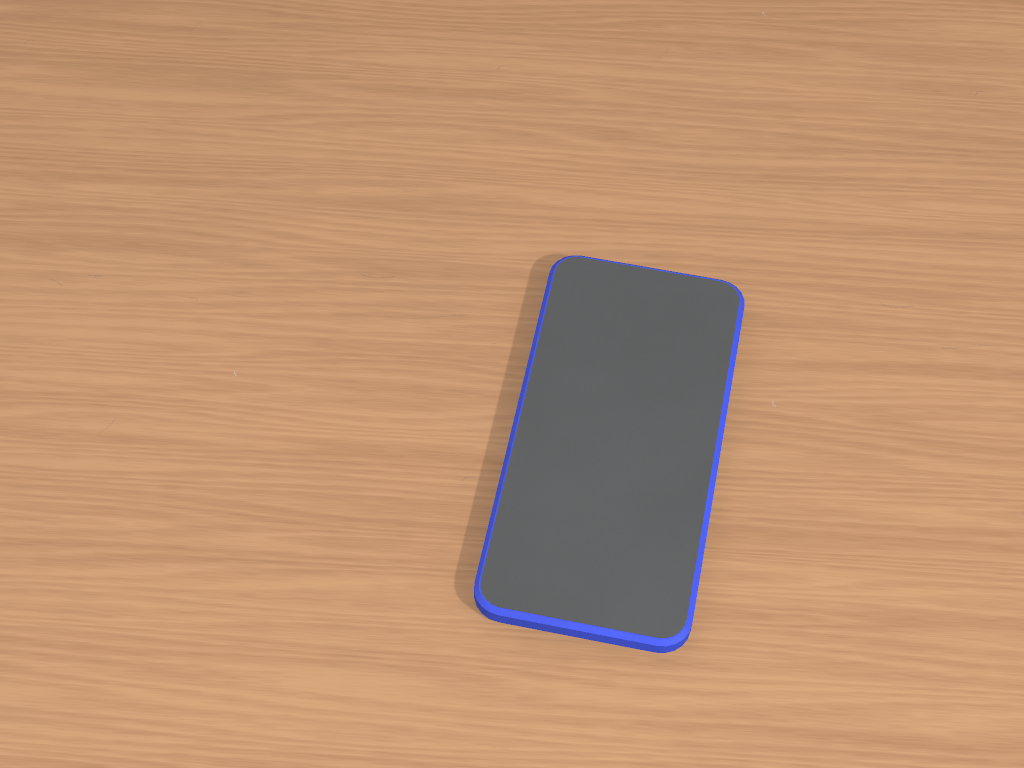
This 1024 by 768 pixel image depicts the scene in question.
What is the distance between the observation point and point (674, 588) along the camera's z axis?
1.817 ft

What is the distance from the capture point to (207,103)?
0.67 meters

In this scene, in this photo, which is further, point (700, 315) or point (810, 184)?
point (810, 184)

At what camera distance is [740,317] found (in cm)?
61.2

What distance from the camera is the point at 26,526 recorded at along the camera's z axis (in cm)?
57.2

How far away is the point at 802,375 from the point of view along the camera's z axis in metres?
0.61

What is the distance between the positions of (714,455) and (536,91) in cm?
17.6

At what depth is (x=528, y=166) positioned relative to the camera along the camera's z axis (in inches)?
25.87

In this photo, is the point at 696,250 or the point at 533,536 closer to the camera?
the point at 533,536

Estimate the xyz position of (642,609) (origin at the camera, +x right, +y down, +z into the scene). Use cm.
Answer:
(4.0, 7.0, 55.0)

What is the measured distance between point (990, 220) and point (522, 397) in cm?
19.0

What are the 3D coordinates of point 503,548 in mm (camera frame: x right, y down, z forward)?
(-3, 52, 561)

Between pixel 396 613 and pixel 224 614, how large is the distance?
5.4cm

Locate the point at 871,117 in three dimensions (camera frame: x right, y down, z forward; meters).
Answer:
(0.136, -0.101, 0.673)

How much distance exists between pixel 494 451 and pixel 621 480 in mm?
45

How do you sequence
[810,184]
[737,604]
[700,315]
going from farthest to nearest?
[810,184] > [700,315] > [737,604]

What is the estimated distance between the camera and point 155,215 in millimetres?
642

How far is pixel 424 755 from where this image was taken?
0.53 meters

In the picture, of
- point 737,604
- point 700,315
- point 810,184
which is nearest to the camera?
point 737,604

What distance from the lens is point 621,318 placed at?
0.61 m

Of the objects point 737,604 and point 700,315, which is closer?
point 737,604

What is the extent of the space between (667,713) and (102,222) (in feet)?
0.89

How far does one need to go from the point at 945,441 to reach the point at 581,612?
142mm
